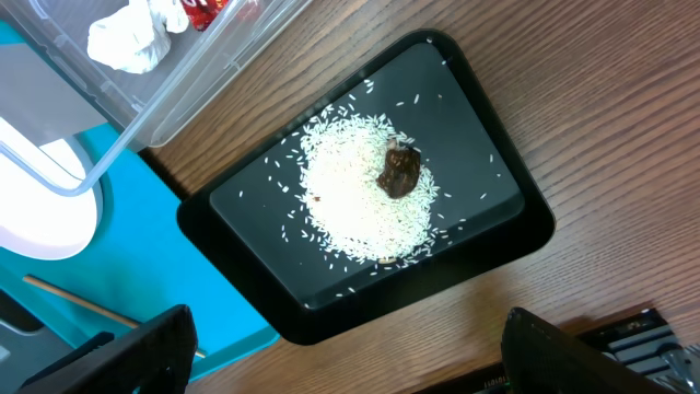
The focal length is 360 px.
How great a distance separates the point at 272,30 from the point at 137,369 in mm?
254

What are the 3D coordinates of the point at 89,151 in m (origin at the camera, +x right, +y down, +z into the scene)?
(-0.252, -0.043, 0.344)

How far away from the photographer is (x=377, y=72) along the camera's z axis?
270 mm

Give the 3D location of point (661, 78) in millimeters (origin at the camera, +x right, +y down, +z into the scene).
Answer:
(217, -81, 243)

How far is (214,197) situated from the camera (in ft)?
1.126

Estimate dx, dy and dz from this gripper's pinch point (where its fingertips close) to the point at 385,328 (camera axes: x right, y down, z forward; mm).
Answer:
(43, 112, 295)

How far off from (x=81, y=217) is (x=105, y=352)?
379mm

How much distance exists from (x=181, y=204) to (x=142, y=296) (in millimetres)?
159

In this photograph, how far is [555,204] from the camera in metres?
0.295

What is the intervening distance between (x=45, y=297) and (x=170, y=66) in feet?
1.235

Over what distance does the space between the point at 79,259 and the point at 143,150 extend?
186 millimetres

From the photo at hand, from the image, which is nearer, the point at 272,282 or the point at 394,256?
the point at 394,256

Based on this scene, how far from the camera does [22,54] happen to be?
0.270 m

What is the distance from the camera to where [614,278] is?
31.6 cm

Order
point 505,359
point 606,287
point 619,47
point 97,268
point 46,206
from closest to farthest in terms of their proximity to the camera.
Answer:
point 505,359 < point 619,47 < point 606,287 < point 46,206 < point 97,268

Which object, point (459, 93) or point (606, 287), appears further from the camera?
point (606, 287)

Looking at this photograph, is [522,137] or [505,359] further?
[522,137]

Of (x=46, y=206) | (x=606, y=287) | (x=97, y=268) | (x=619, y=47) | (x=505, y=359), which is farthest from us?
(x=97, y=268)

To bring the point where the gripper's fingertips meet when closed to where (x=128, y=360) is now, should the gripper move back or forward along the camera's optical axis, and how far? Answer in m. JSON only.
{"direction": "back", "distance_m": 0.027}

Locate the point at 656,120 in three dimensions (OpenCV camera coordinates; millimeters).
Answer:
(225, -54, 255)

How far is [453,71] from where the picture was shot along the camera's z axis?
0.261 m

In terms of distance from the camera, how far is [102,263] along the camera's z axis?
409 millimetres

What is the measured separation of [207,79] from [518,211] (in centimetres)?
28.2

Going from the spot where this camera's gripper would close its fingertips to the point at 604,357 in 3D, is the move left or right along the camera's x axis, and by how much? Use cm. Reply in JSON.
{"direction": "right", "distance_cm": 4.9}

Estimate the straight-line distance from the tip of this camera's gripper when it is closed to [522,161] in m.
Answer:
0.220

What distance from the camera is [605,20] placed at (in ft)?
0.768

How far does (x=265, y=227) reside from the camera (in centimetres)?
34.9
